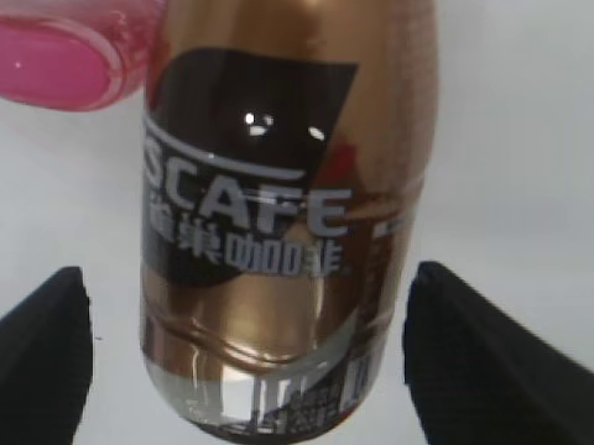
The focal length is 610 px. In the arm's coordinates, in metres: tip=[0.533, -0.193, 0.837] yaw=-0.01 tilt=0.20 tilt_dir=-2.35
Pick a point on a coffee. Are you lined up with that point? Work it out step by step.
Coffee: at (279, 166)
Where the gripper would land: (244, 282)
Error right in the image ~ 0.007 m
Error up in the image ~ 0.032 m
Image right, in the arm's axes = (cos(yaw), sin(yaw)) = (cos(-0.01), sin(-0.01)) = (1.000, -0.010)
Image up, in the arm's axes = (-sin(yaw), cos(yaw)) = (0.010, 1.000)
Move = error right * image right + error up * image up = 0.007 * (1.000, -0.010) + 0.032 * (0.010, 1.000) = (0.007, 0.032) m
Target = tip + move = (0.533, -0.193) + (0.007, 0.032) = (0.540, -0.161) m
Distance to move = sqrt(0.007**2 + 0.032**2) = 0.033 m
Lined up (within 0.02 m)? 0.033 >= 0.02, so no
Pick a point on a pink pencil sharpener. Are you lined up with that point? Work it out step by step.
Pink pencil sharpener: at (56, 48)
Where the gripper would land: (244, 282)
Error right in the image ~ -0.037 m
Error up in the image ~ 0.041 m
Image right, in the arm's axes = (cos(yaw), sin(yaw)) = (cos(-0.01), sin(-0.01)) = (1.000, -0.010)
Image up, in the arm's axes = (-sin(yaw), cos(yaw)) = (0.010, 1.000)
Move = error right * image right + error up * image up = -0.037 * (1.000, -0.010) + 0.041 * (0.010, 1.000) = (-0.037, 0.041) m
Target = tip + move = (0.533, -0.193) + (-0.037, 0.041) = (0.496, -0.152) m
Distance to move = sqrt((-0.037)**2 + 0.041**2) = 0.055 m
Lined up (within 0.02 m)? 0.055 >= 0.02, so no
